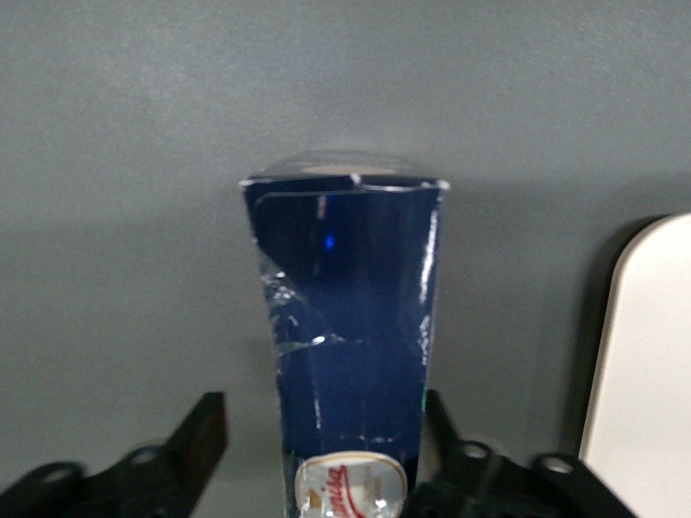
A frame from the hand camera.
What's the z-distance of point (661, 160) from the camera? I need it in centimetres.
Close to 16 cm.
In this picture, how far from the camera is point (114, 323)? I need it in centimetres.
Roughly 18 cm from the viewpoint.
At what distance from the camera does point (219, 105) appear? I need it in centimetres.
Point (219, 105) sits about 16 cm away.
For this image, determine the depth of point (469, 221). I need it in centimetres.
17 cm.
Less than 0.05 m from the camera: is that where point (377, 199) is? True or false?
false
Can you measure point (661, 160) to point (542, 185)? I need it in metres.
About 0.04 m apart.
